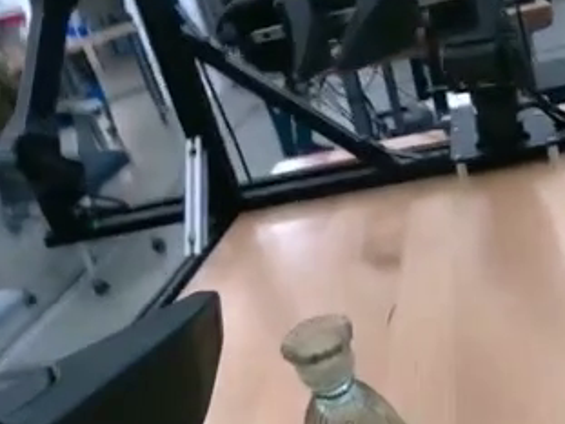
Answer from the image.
Depth estimate for the spot at pixel (x=564, y=142), please. I need it in millimeters. Just the number. 643
Let me know the depth of the spot at pixel (x=485, y=281). I need it in millimeters. Just the number. 460
How far apart, point to point, are the spot at pixel (x=485, y=281) and the spot at pixel (x=97, y=75) in millimeters? Just the number. 4294
depth from camera for the spot at pixel (x=191, y=313)
I need it in millimeters. Just the number. 98
what is distance of the spot at pixel (x=522, y=48) to the camera
I need it in millimeters. Just the number. 615
